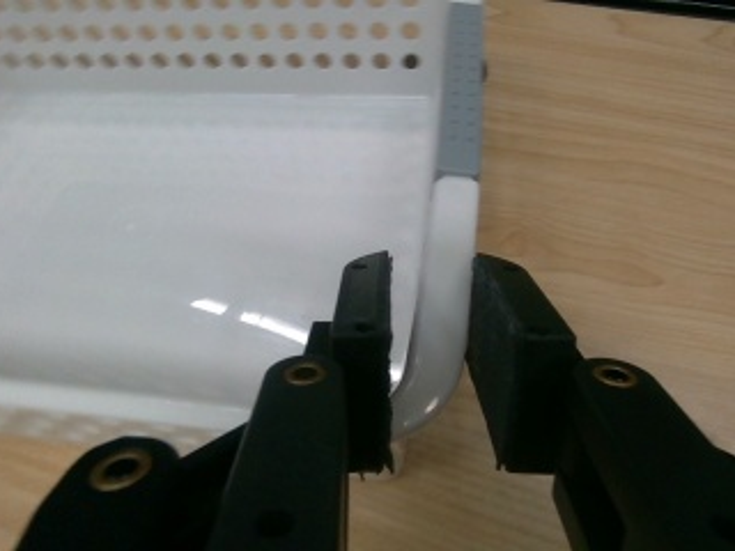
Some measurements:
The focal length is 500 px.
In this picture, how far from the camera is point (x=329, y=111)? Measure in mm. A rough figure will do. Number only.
261
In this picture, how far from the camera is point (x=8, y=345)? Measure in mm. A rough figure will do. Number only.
205
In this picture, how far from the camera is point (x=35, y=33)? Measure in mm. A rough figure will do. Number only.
267
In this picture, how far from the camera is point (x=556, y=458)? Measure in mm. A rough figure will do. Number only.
78
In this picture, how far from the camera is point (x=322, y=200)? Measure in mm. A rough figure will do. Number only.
232
